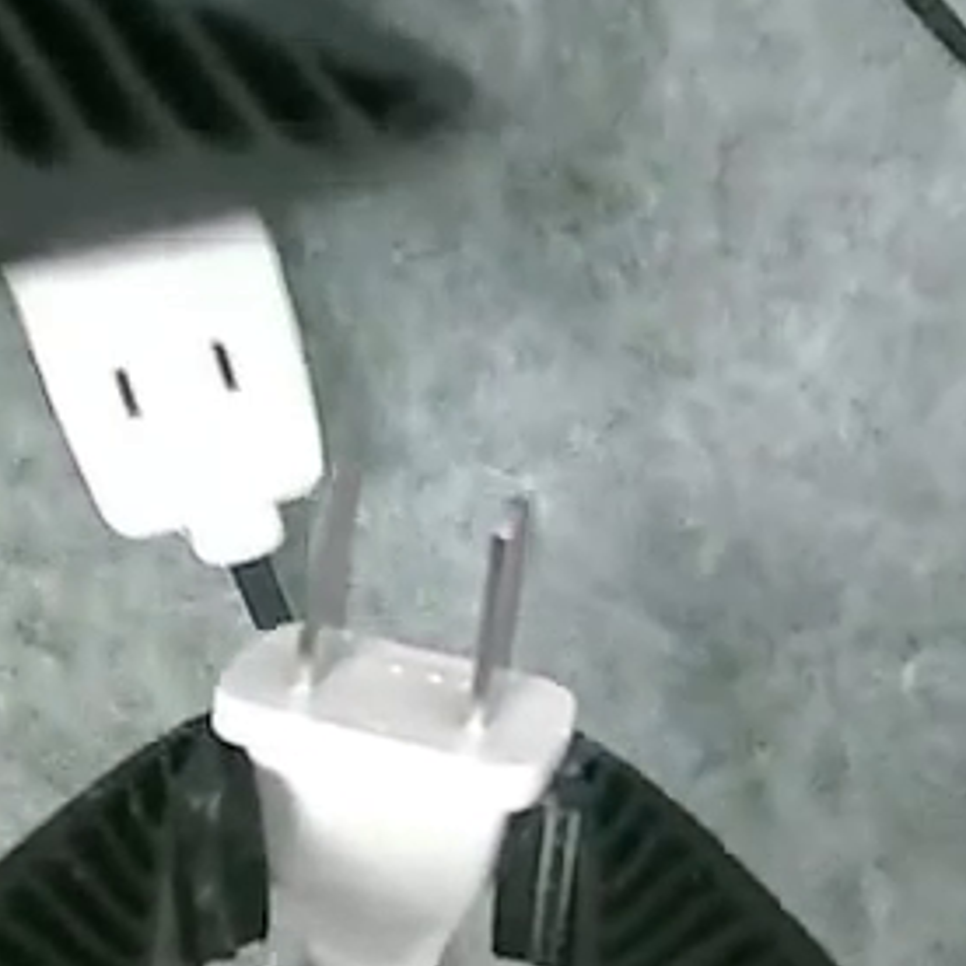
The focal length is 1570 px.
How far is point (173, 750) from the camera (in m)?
0.119
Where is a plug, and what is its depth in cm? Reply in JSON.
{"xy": [386, 701], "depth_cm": 11.5}
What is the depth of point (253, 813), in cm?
11.6
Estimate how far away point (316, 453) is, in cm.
19.6
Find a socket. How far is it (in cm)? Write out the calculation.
Pixel: (162, 386)
Opposite edges: (66, 436), (306, 361)
Span in pixels = √((306 - 66)² + (436 - 361)²) = 251 px
Real span ≈ 3.0 cm
Distance from the camera = focal length × real span / span in pixels = 1570 × 3.0 / 251 = 18.8 cm
